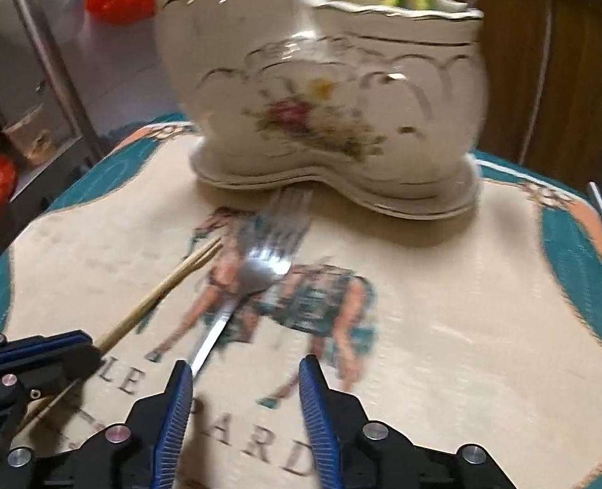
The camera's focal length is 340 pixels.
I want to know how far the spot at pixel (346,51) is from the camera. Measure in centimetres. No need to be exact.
13

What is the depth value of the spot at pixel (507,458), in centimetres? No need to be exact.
10

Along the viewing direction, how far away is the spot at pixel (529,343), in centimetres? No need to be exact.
13

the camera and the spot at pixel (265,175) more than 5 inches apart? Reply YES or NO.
YES

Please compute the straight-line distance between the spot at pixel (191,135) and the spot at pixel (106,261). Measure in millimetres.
143

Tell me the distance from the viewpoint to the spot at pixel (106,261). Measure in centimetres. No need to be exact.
19

